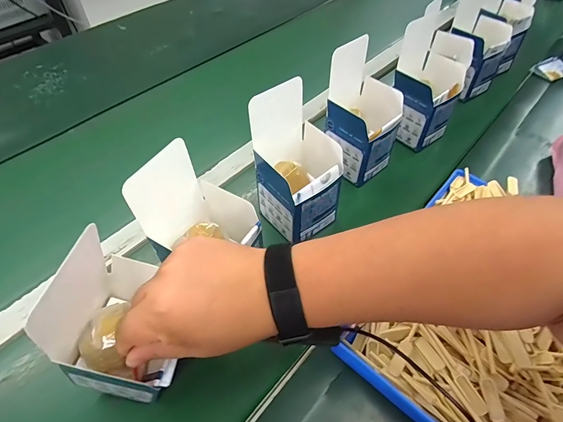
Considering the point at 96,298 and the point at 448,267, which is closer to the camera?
the point at 448,267

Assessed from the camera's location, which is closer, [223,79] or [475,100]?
[475,100]

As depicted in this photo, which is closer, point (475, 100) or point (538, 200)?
point (538, 200)

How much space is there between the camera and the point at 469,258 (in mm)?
215

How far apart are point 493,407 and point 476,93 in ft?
1.93

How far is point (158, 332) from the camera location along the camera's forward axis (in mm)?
230

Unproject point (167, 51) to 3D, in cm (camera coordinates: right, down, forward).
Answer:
(-25.3, -35.5, 77.5)

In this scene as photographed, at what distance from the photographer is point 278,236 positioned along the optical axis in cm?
48.8

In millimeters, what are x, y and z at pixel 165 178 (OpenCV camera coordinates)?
(-113, -32, 339)

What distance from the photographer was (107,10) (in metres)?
1.79

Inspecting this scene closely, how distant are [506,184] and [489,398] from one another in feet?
0.92

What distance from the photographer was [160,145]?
33.72 inches

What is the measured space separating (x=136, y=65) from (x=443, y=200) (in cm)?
66.6

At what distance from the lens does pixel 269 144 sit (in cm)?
41.7

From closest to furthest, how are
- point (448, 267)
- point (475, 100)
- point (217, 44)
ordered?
1. point (448, 267)
2. point (475, 100)
3. point (217, 44)

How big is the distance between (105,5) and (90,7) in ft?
0.25

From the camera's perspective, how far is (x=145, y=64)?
29.44 inches

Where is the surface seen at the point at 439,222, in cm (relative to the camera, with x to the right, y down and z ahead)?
(10.8, 0.8, 23.3)

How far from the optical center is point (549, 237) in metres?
0.20

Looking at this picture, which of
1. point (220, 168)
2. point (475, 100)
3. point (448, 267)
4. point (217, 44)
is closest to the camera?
point (448, 267)

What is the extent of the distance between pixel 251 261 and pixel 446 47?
1.919ft

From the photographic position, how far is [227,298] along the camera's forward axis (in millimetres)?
239

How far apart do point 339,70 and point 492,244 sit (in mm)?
326
